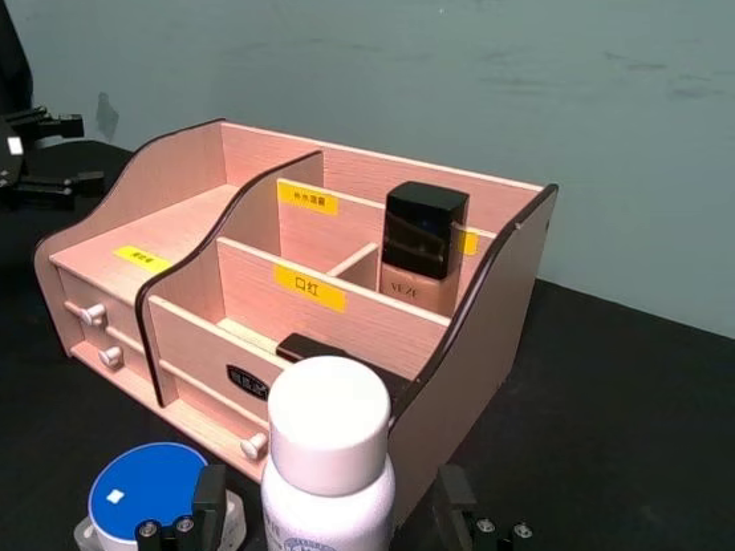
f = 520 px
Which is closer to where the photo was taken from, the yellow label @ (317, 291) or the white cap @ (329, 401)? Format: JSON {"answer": "white cap"}
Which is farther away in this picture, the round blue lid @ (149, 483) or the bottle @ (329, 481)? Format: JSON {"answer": "round blue lid"}
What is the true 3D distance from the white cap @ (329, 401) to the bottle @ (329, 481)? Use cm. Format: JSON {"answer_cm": 2.2}
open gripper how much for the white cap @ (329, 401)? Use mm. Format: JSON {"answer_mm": 31}
